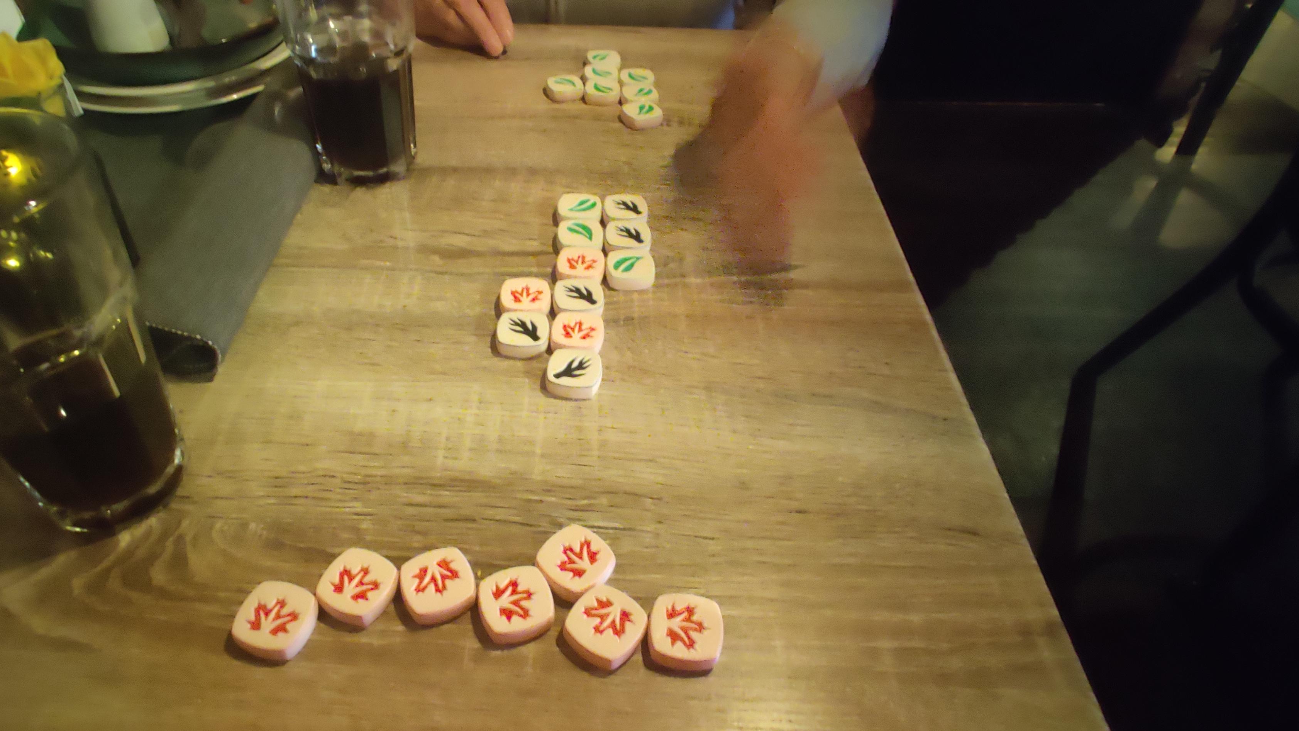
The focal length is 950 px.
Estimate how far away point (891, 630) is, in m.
0.321
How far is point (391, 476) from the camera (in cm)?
36.1
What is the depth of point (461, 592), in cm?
32.1
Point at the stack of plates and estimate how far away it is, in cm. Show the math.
Pixel: (178, 89)
Edges: (80, 102), (287, 58)
Size in the image = √((287 - 80)² + (102 - 58)²) = 212 px
Physical size ≈ 11.5 cm
Distance = focal length × physical size / size in the image = 950 × 11.5 / 212 = 51.5 cm
